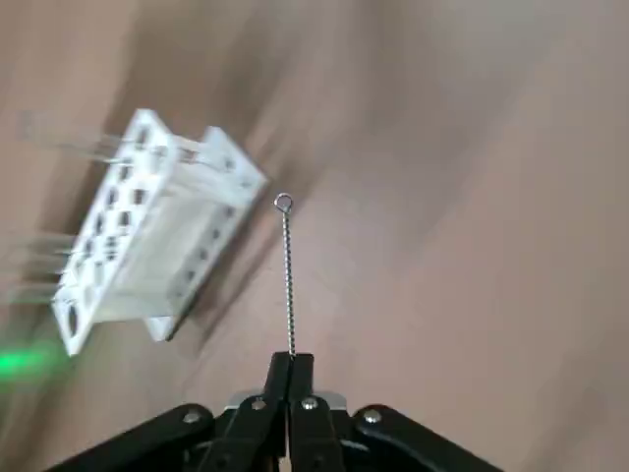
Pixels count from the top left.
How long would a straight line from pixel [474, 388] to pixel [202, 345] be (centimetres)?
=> roughly 25.7 centimetres
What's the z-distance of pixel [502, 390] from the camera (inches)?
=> roughly 8.6 inches
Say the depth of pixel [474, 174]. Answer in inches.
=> roughly 9.5 inches
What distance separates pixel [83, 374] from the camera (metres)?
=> roughly 0.521 metres
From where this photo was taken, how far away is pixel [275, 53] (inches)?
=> roughly 14.0 inches
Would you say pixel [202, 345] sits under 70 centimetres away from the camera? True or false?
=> true
